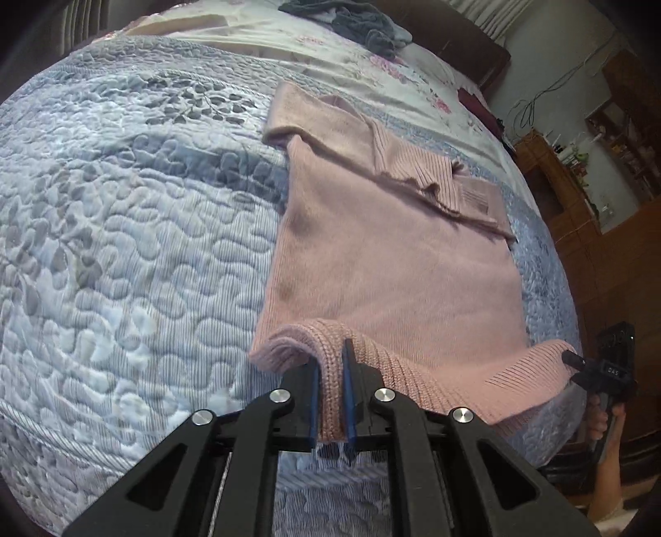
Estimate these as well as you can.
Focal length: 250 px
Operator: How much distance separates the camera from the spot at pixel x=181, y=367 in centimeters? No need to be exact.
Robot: 14 cm.
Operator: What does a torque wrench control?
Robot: How tightly a bolt is turned
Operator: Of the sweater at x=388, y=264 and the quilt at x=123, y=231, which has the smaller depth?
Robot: The quilt.
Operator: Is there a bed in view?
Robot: Yes, there is a bed in view.
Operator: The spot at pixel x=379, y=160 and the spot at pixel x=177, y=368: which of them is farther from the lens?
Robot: The spot at pixel x=379, y=160.
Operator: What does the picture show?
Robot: A gripper holds the edge of a pink knitted garment laid out on a bed, while a hand at the right holds another gripper on the same garment.
